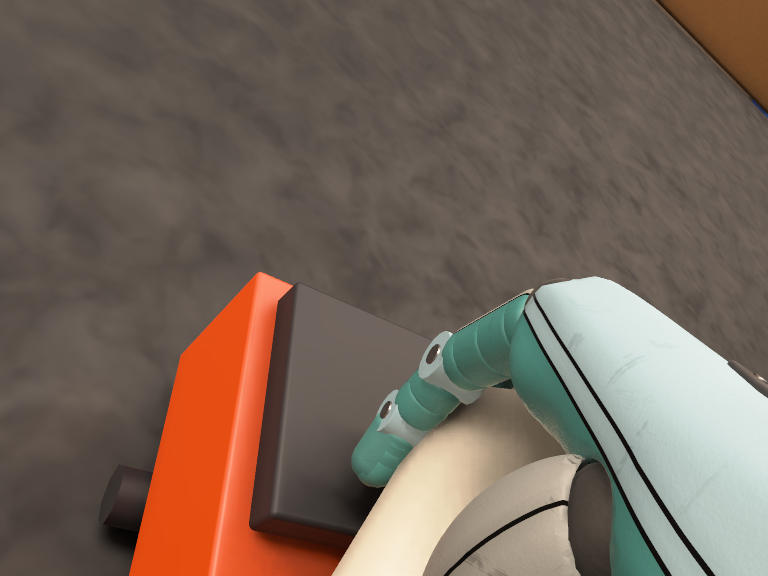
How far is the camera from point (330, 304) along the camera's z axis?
0.24m

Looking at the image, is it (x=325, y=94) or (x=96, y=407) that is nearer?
(x=96, y=407)

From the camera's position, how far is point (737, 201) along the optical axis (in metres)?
1.01

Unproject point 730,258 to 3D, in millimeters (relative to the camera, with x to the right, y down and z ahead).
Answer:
(482, -41, 871)

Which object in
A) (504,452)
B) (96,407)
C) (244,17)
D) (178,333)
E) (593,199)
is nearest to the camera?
(504,452)

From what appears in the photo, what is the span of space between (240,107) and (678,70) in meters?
1.03

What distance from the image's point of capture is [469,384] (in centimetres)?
16.8

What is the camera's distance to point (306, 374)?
219 mm

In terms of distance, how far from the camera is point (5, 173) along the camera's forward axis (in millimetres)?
328

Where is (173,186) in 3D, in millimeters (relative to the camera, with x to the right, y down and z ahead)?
(-130, -63, 386)

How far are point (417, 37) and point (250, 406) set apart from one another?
0.55 meters

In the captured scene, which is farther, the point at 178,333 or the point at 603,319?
the point at 178,333

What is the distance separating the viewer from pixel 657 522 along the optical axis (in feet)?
0.25

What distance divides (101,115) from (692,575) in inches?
15.64

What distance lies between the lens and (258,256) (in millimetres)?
398

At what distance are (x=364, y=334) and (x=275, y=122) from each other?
273 mm

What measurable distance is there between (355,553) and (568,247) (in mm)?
519

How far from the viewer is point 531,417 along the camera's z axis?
0.17 m

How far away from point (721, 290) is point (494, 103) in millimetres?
388

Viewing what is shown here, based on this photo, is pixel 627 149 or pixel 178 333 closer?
pixel 178 333

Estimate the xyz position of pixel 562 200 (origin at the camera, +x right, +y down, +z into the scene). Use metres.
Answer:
(0.191, -0.094, 0.670)

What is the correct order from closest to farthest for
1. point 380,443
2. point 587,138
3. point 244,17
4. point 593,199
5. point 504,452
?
1. point 504,452
2. point 380,443
3. point 244,17
4. point 593,199
5. point 587,138

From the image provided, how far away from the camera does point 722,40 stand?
4.502 feet
